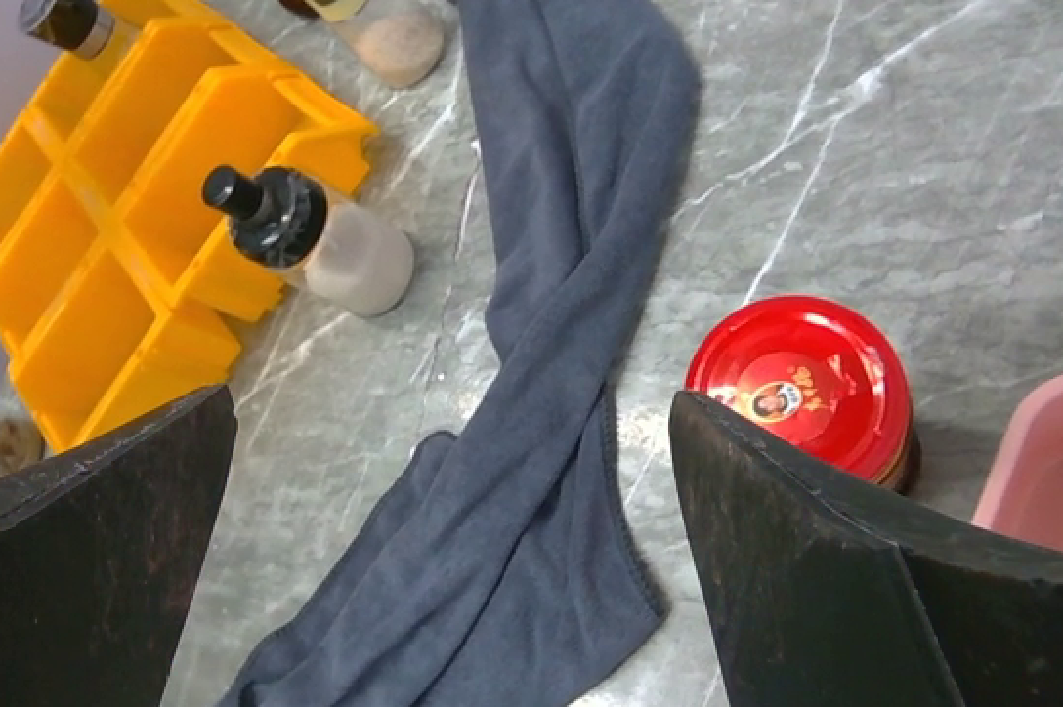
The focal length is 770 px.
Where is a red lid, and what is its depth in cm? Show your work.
Pixel: (804, 366)
Endpoints: (721, 323), (909, 423)
Span in the image = √((909 − 721)² + (423 − 323)²) = 213 px
Real span ≈ 6.2 cm
Distance = focal length × real span / span in the image = 770 × 6.2 / 213 = 22.4 cm
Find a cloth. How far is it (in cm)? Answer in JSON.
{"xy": [491, 590], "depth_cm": 40.1}
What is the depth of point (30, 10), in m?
0.64
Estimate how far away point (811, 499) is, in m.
0.09
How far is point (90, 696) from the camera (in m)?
0.10
